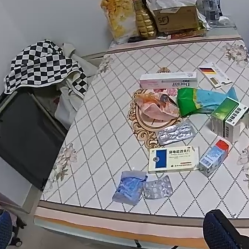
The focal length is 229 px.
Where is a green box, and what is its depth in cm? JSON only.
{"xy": [229, 115], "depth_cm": 51.8}
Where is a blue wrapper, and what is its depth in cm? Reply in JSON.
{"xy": [129, 186], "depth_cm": 56.7}
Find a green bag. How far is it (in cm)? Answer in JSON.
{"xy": [198, 100], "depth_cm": 64.0}
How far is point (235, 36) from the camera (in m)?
0.815
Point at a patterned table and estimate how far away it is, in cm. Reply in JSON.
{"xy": [94, 131], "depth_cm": 76.7}
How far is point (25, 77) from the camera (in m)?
1.283
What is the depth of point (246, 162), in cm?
50.1
